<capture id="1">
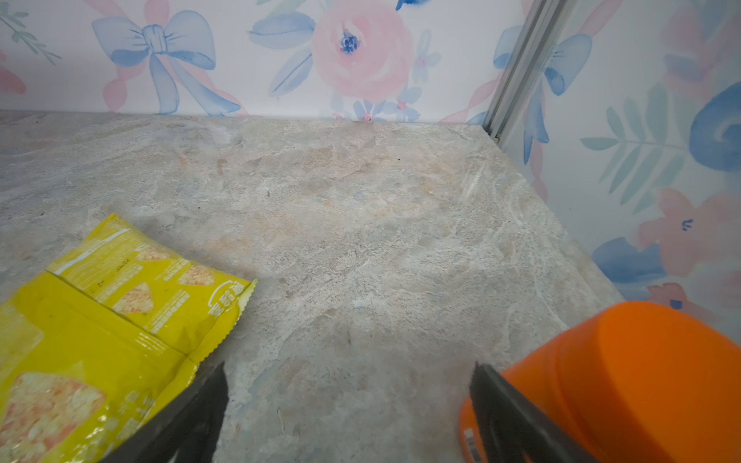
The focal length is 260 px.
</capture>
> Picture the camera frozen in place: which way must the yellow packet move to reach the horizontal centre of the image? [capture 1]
Right
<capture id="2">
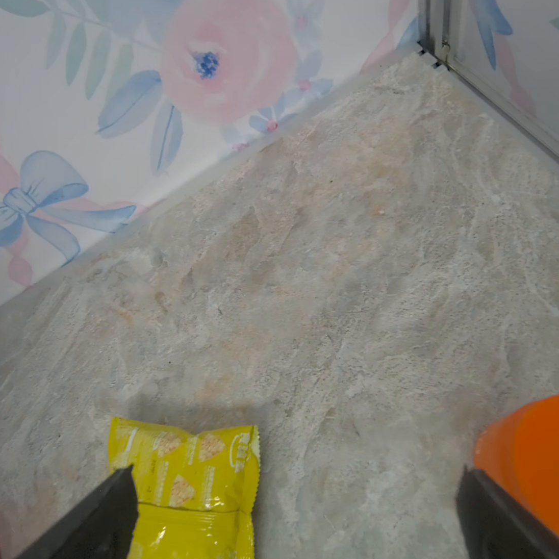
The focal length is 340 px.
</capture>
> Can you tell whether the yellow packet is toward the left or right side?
Left
